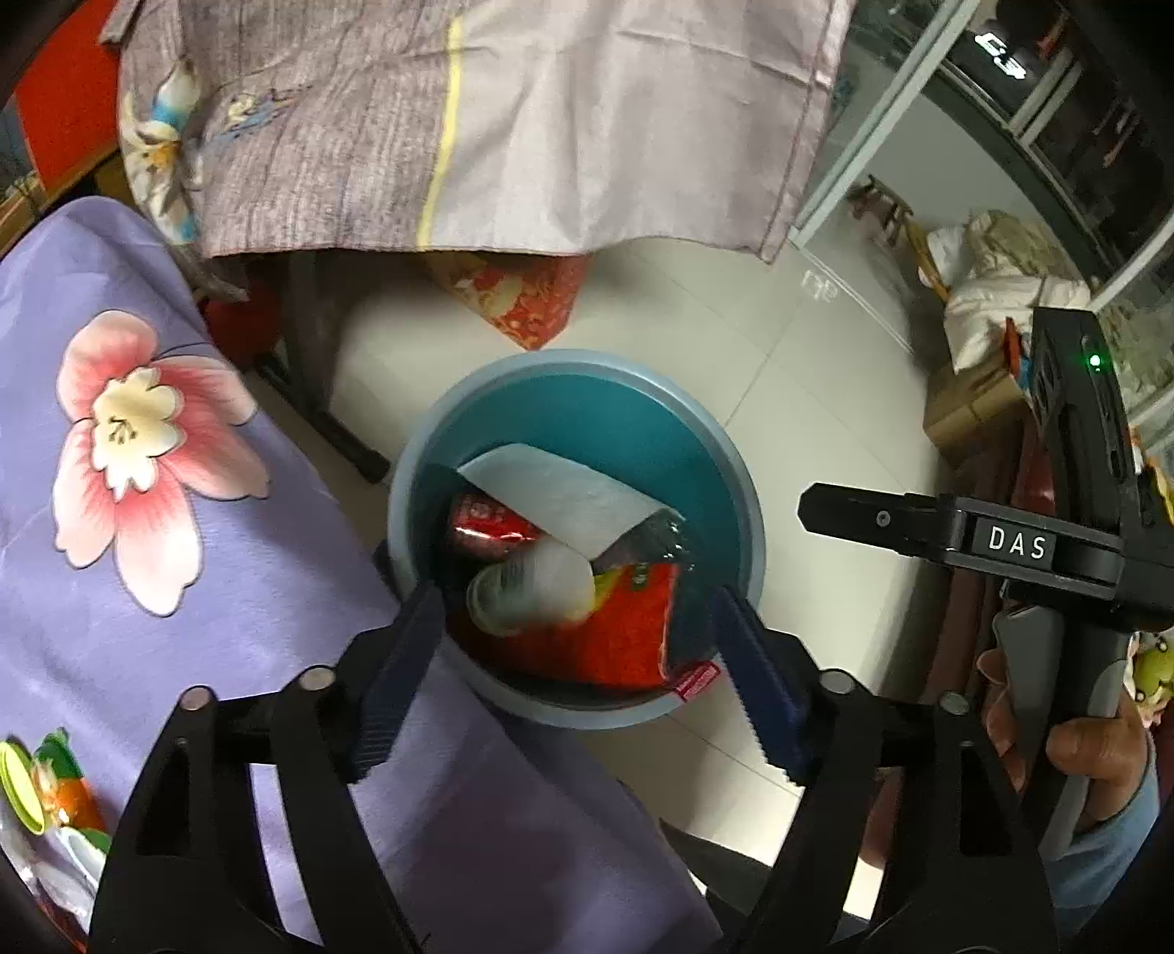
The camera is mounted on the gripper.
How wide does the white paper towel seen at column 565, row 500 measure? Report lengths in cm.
5.0 cm
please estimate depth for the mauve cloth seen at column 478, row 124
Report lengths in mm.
322 mm
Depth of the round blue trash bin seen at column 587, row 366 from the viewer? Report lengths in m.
0.297 m
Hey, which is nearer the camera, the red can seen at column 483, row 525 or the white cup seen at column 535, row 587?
the white cup
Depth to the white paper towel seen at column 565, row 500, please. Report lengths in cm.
28.2 cm
